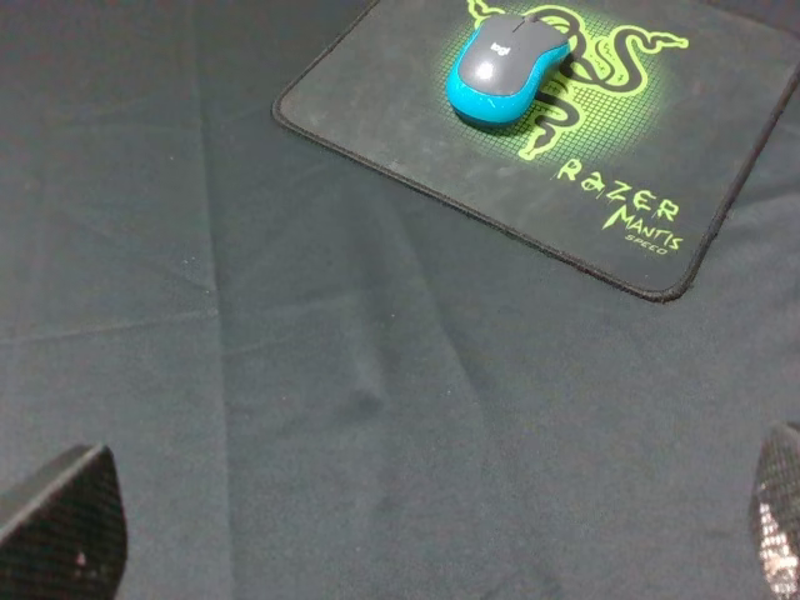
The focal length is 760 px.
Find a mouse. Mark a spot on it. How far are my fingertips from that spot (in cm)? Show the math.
Where the fingertips would meet: pixel (426, 488), depth ~ 12.4 cm
Mouse: pixel (513, 53), depth ~ 44.6 cm
Forward = object depth - fingertip depth = 44.6 - 12.4 = 32.2 cm
Right of the fingertips ~ 5.9 cm
Down from the fingertips ~ -17.7 cm
Distance = sqrt(forward**2 + right**2 + down**2) = sqrt(32.2**2 + 5.9**2 + (-17.7)**2) = 37.2 cm
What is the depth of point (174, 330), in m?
0.388
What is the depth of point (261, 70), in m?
0.495
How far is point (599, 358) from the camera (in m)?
0.383
